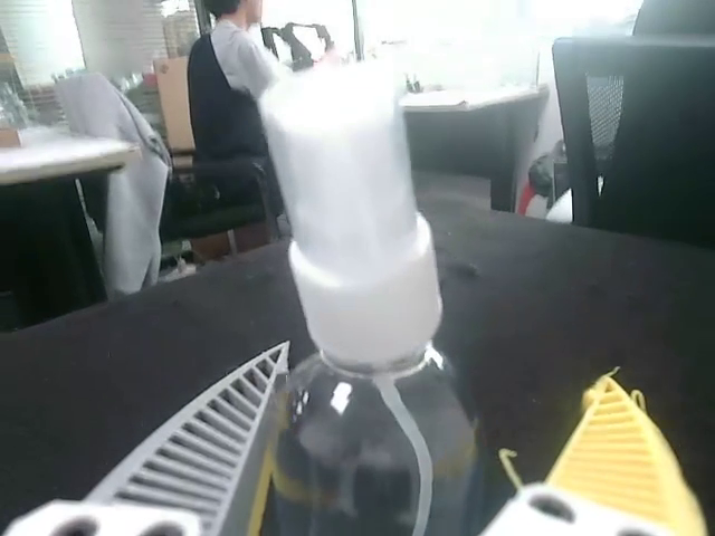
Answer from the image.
Q1. Out of the surface at 120,18 and the surface at 182,228, which one is the farther away? Use a full sentence.
A1. Of the pair the surface at 120,18 and the surface at 182,228, the one farther out is the surface at 120,18.

Q2. Is it the case that the surface at 175,225 is closer to the camera than the surface at 394,38? Write 1 for yes and 0 for no.
A2. 1

Q3. how far away is the surface at 537,345 from the camera in this shot
Answer in m. Use a full sentence.
A3. From the lens, the surface at 537,345 is about 0.28 m away.

Q4. Where along the depth axis is the surface at 444,37, counting from the camera in m? Use a full sentence.
A4. The depth at the surface at 444,37 is 2.39 m.

